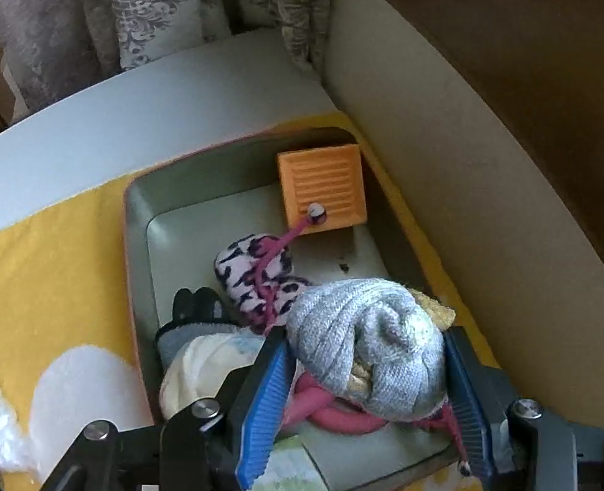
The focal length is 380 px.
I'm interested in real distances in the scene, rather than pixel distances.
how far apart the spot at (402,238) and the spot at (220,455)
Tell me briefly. Approximately 19.2 cm.
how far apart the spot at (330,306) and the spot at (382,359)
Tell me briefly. Approximately 2.2 cm.
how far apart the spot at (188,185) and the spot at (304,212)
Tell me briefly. Approximately 10.1 cm.
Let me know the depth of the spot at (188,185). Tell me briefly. The camera is 28.7 cm from the spot at (188,185).
